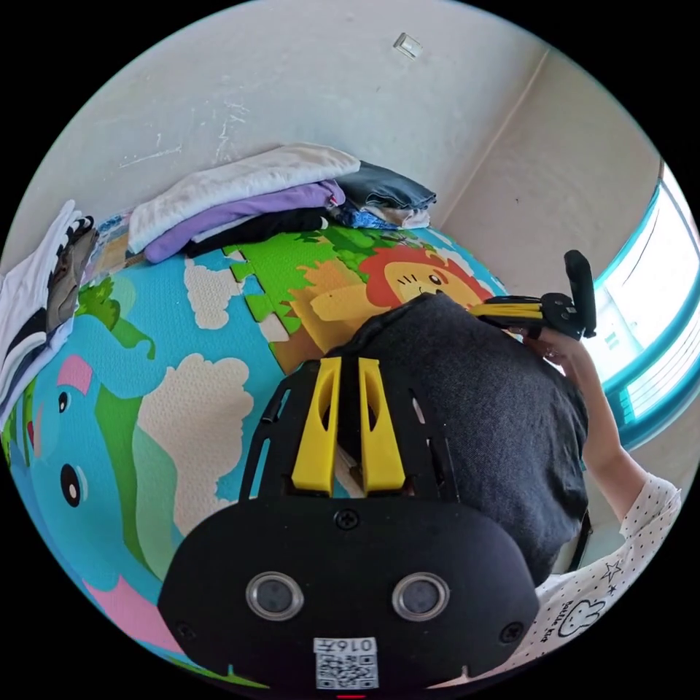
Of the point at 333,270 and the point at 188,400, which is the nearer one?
the point at 188,400

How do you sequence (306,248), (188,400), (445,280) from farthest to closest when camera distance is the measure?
(445,280) > (306,248) > (188,400)

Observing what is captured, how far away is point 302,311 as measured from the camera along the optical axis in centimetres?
26.1

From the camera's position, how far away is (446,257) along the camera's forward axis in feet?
1.758

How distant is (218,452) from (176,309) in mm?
187

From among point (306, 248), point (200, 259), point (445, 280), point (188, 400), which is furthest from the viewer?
point (445, 280)

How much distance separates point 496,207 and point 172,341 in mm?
1790

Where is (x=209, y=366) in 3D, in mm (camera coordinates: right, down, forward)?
(-150, 10, 184)

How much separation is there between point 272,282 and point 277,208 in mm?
158

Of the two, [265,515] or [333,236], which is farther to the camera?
[333,236]

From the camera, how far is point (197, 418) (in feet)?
0.506

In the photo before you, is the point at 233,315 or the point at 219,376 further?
the point at 233,315

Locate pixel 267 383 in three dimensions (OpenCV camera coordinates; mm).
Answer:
(-87, 27, 196)

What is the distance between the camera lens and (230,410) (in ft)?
0.556

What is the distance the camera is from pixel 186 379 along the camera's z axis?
0.167 meters

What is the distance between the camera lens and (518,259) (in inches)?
42.08

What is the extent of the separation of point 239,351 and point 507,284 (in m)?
1.696

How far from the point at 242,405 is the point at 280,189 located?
1.208ft

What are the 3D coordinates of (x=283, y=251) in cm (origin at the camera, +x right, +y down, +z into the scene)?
(-12.2, -18.3, 32.0)

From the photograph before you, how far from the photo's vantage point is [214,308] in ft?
0.723

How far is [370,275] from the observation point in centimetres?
35.2

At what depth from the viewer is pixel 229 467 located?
0.143 meters

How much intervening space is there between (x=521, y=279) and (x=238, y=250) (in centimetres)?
165.9
